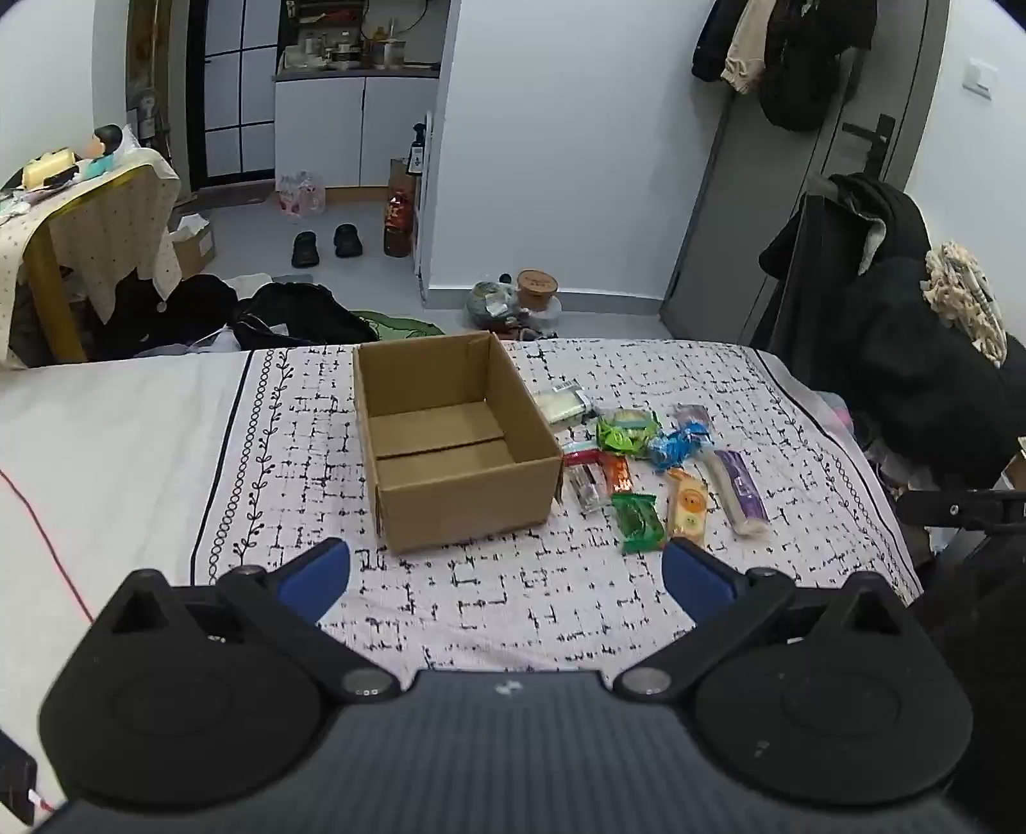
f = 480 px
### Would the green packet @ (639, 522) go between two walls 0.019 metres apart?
no

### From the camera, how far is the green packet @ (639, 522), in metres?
~0.439 metres

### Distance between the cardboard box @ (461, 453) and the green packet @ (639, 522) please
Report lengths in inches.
~7.8 inches

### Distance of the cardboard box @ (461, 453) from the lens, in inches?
~19.9 inches

